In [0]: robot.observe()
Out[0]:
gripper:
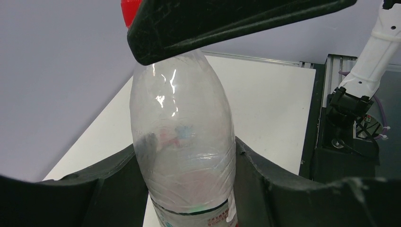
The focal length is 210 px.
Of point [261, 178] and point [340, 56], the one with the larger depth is point [340, 56].
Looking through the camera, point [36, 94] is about 56.3 centimeters away.
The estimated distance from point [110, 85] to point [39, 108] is 26.5 centimeters.
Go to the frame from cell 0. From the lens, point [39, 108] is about 58.0 centimeters away.
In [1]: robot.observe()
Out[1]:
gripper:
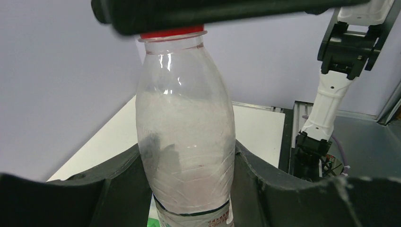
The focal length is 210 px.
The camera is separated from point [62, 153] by 71.4 centimeters.
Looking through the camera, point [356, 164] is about 61.5 centimeters away.
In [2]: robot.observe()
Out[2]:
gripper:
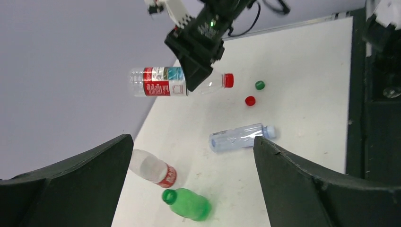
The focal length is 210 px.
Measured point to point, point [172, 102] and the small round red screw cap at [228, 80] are 43.4 centimeters apart.
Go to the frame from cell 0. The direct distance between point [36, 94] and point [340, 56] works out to 100.1 centimeters.
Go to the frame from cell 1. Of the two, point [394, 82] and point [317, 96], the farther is point [394, 82].
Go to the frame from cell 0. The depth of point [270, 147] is 57.4 centimeters.
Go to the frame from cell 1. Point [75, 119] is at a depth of 73.6 centimeters.
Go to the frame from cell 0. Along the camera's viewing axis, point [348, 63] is 72.1 centimeters out.
